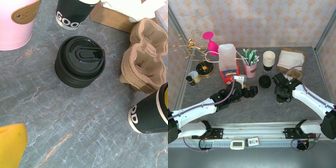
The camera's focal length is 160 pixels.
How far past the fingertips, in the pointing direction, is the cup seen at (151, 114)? 5.8 inches
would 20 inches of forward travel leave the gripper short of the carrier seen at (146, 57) nope
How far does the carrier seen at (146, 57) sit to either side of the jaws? right: 4.3 inches
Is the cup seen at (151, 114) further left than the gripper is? nope
